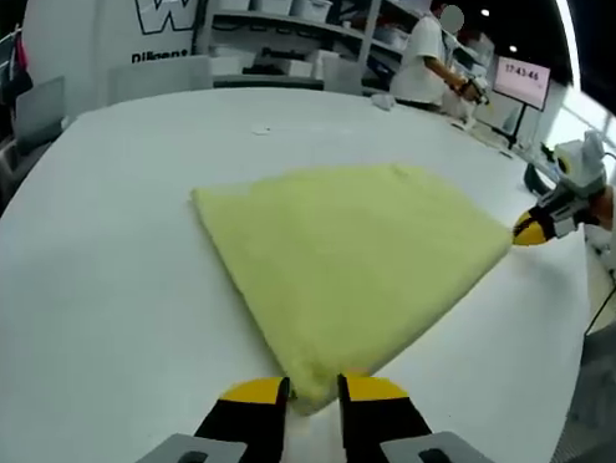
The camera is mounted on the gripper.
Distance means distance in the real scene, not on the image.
Operator: How far is it from the spot at <209, 249> over to the spot at <115, 176>?
Robot: Somewhere around 21 centimetres.
Operator: what's the real distance the spot at <178, 392> to the spot at <422, 65>
Robot: Around 180 centimetres.
Operator: Work out how far the spot at <214, 132> is from the camera's viewpoint.
Robot: 43 centimetres, roughly.
Operator: what depth is the spot at <115, 176> at
Robot: 28 centimetres from the camera.
Operator: please estimate depth for the spot at <281, 56>
Robot: Maybe 238 centimetres.
